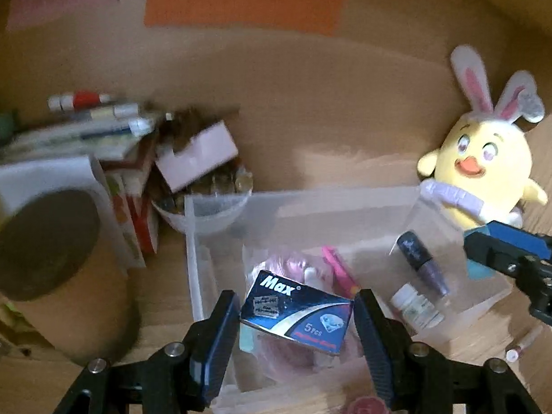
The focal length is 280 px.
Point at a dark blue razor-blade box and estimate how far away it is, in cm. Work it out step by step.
Pixel: (284, 308)
Opposite edges: (248, 295), (347, 330)
Span in the image = √((347 − 248)² + (330 − 295)²) = 105 px
Real span ≈ 4.8 cm
Distance from the camera = focal length × real span / span in the image = 280 × 4.8 / 105 = 12.8 cm
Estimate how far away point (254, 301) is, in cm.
12.2
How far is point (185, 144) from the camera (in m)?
0.210
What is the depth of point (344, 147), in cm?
36.3
